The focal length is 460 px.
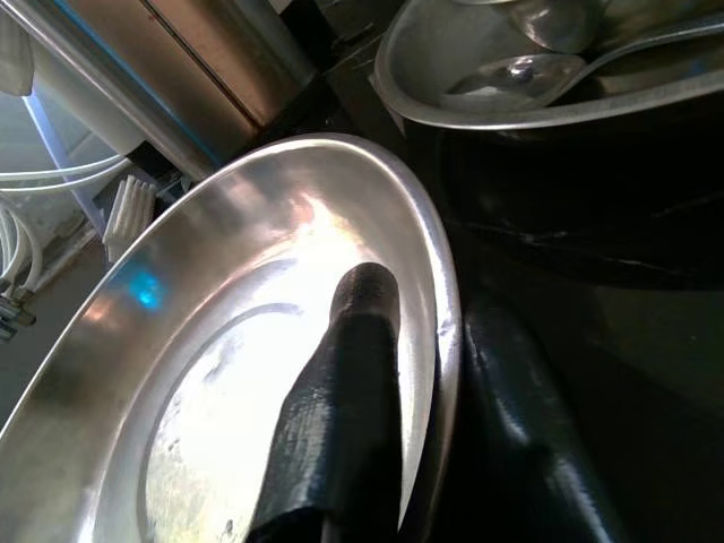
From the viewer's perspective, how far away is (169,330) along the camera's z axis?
20.7cm

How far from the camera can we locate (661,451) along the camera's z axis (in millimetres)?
83

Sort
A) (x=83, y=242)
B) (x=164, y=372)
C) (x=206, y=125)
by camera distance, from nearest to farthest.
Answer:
(x=164, y=372)
(x=206, y=125)
(x=83, y=242)

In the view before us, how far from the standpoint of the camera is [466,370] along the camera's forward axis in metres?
0.073

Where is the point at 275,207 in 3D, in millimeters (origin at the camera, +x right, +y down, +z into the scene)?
(-35, -23, 181)

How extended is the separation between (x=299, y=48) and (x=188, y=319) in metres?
0.188

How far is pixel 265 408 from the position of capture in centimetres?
15.0

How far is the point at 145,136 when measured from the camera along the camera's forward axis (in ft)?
0.915

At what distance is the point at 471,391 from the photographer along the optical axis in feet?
0.228

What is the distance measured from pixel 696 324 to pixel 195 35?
0.267 metres

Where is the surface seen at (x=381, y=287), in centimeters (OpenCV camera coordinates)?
(0.4, 0.5, 8.8)

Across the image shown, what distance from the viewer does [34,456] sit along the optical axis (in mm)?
175

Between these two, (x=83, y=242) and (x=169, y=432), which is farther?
(x=83, y=242)

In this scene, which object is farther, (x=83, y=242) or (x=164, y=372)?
(x=83, y=242)

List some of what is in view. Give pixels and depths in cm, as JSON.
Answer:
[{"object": "spoon", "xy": [532, 69], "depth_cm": 14.8}]

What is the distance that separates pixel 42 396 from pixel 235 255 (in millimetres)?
97

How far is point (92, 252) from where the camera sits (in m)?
0.392

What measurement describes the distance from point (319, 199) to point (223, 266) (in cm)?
6.6
